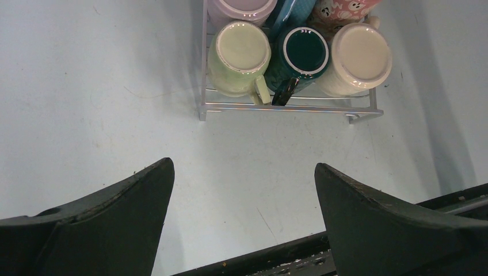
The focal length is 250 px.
Sideways direction to move the gripper toward the lilac mug at (255, 14)? -> right
Does forward motion of 100 mm put the gripper's fingertips on the far side of the point level with the dark teal mug at (298, 63)? Write 1 for yes and 0 for no. -> 0
Compared with the lilac mug at (255, 14), is the dark teal mug at (298, 63) down or up in the picture? -> down
The dark teal mug at (298, 63) to the left of the fingertips? Write 1 for yes and 0 for no. -> 0
Is the direct distance between the glossy pale green mug at (239, 52) and the gripper's fingertips at most 430 mm? Write 1 for yes and 0 for no. -> 1
Would a 200 mm forward shift leave the gripper's fingertips beyond the lilac mug at (255, 14)? Write 1 for yes and 0 for no. -> 0
